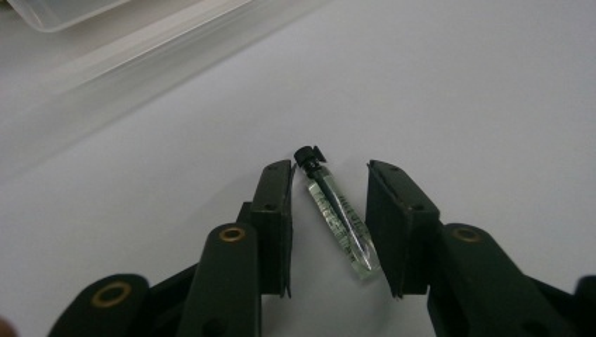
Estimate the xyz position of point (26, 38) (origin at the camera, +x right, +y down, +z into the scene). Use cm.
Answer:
(-13.8, -6.6, 15.4)

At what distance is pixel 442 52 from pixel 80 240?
0.584 ft

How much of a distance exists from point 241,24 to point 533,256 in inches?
6.51

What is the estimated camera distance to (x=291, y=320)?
0.094 metres

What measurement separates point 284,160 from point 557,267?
101mm

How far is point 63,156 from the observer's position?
0.121m

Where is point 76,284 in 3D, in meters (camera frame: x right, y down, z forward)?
(-0.071, 0.038, 0.098)

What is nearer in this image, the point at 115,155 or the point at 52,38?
the point at 115,155

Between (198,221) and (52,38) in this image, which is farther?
(52,38)

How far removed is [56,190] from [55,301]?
41mm

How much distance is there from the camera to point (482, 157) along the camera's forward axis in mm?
124

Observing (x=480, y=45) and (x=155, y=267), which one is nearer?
(x=155, y=267)

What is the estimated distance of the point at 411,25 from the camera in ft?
0.538

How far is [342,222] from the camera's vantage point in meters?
0.106

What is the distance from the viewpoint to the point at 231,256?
0.200ft

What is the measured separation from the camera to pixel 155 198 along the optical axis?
0.370 ft

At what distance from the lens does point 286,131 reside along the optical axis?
129 millimetres

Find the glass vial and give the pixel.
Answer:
(338, 214)
